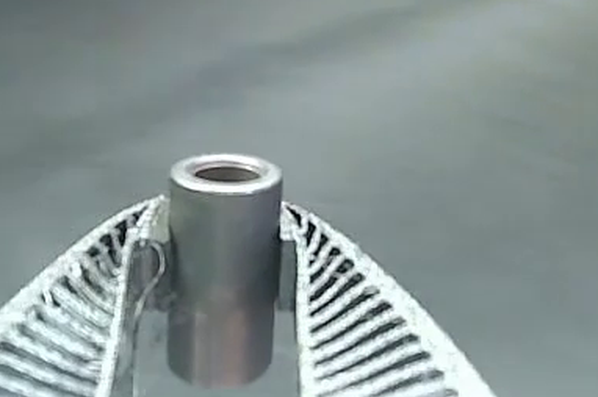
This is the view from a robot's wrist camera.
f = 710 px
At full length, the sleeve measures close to 4 cm.
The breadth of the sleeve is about 2 cm.
